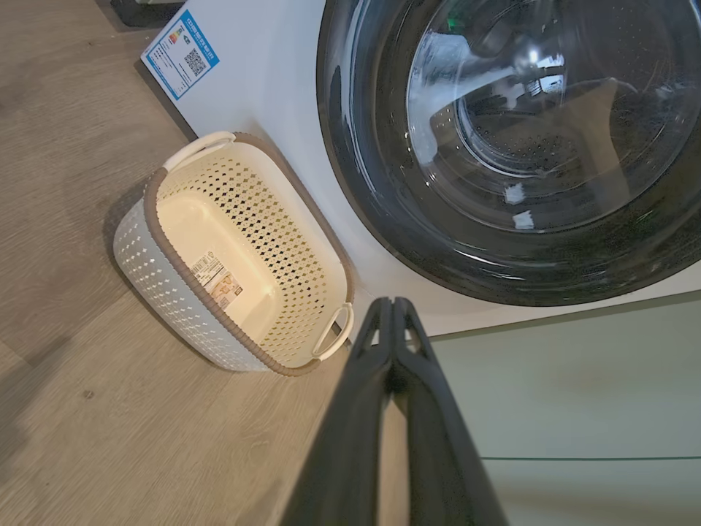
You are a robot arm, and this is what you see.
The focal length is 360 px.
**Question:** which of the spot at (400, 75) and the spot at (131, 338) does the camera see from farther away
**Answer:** the spot at (131, 338)

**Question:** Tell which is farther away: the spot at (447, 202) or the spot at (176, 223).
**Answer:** the spot at (176, 223)

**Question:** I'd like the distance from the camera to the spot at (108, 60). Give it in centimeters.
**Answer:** 53.2 centimeters

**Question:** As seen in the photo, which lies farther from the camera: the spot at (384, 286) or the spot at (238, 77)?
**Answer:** the spot at (384, 286)

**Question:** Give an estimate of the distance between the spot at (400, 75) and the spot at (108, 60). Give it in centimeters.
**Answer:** 43.3 centimeters

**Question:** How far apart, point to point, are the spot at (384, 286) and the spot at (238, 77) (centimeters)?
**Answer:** 37.2 centimeters

